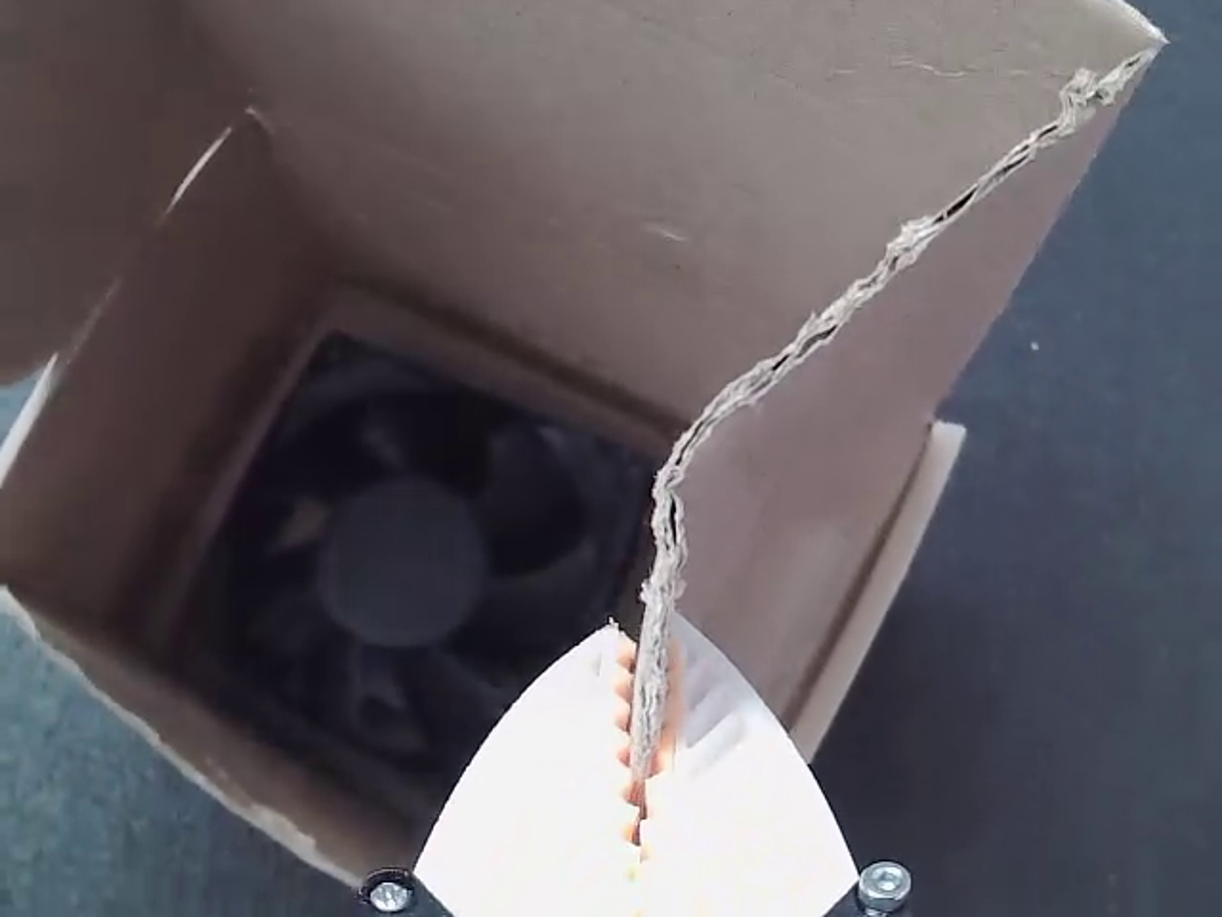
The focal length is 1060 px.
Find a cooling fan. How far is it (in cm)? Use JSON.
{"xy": [422, 539], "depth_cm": 27.4}
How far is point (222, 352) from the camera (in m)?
0.260
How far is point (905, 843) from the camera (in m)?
0.256
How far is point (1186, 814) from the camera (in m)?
0.255
